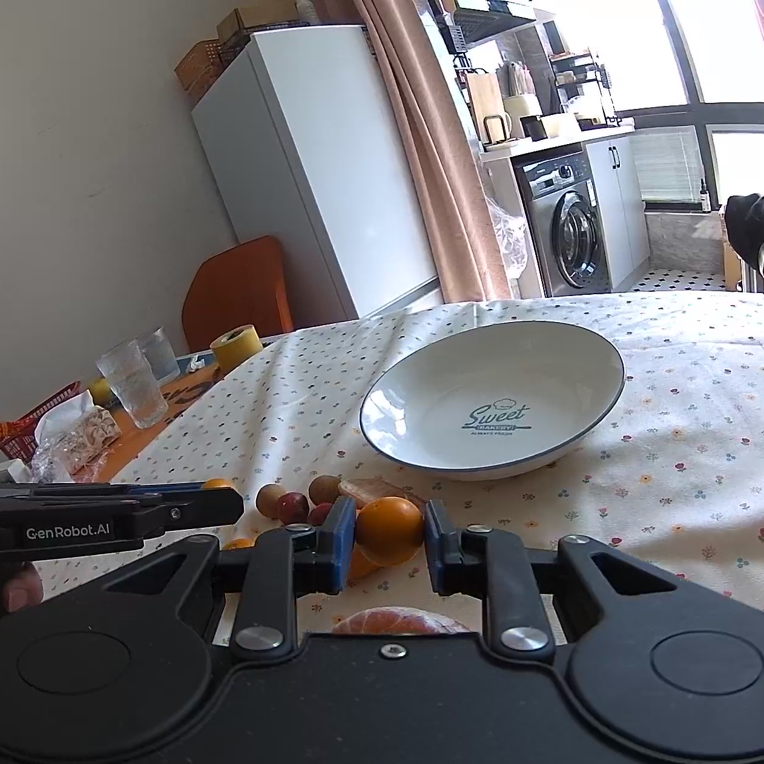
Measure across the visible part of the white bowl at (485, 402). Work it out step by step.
True size ≈ 19.8 cm
Opposite edges: (361, 428), (624, 375)
Size in the image = √((624 - 361)² + (428 - 375)²) = 268 px
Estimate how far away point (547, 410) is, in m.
0.341
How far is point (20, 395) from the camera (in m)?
1.066
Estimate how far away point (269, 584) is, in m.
0.071
